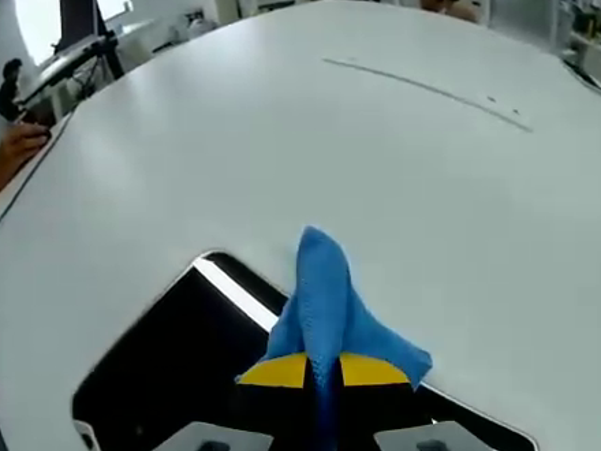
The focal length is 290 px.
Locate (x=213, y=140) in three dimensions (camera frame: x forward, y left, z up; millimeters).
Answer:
(264, 84, 83)

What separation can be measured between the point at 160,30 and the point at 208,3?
3.023ft

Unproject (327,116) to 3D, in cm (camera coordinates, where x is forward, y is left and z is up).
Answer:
(26.6, -2.6, 10.6)

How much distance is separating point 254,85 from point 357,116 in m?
0.154

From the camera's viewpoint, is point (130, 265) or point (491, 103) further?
point (491, 103)

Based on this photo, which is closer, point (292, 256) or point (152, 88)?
point (292, 256)

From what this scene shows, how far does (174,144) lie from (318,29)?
1.410 ft

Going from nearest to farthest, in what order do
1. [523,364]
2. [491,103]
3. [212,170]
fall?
[523,364]
[212,170]
[491,103]

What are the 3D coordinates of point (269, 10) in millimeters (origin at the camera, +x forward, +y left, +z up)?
(2693, 380, 2524)

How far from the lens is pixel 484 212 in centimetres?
17.7

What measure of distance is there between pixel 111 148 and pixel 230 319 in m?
0.288

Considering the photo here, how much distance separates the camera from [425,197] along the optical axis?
0.625ft

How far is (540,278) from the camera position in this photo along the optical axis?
13.9 centimetres

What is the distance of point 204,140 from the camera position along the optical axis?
26.7 centimetres

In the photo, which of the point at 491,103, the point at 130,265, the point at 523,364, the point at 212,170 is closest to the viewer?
the point at 523,364

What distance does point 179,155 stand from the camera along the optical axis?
25.7 centimetres

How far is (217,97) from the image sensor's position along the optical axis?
12.87 inches

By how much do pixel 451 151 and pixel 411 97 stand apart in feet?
0.324

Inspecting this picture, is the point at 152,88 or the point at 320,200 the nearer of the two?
the point at 320,200

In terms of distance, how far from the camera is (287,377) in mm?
84

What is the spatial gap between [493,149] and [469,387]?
208 millimetres

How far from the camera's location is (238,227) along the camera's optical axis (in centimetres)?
19.2

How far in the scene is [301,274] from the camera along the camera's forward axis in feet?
0.424
